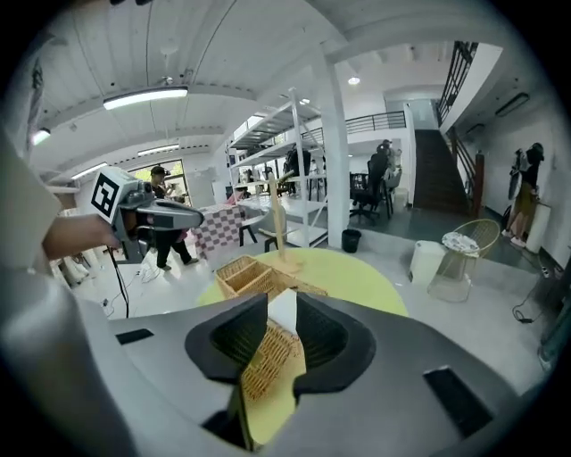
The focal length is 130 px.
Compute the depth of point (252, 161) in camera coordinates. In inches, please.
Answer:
About 85.3 inches from the camera.
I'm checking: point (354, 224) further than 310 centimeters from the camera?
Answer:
No.
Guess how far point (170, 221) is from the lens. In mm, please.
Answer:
It's about 173 millimeters away.
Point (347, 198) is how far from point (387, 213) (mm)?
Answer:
approx 861 millimeters
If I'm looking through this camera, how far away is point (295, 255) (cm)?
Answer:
About 56.9 centimeters.
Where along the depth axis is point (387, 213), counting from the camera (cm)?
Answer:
About 183.8 centimeters from the camera.
